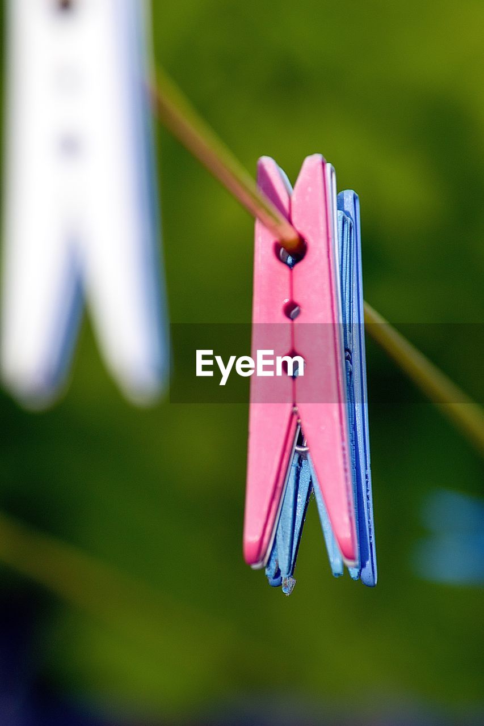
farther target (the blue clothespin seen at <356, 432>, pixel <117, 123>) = the blue clothespin seen at <356, 432>
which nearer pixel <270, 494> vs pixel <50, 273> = pixel <50, 273>
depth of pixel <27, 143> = 6 in
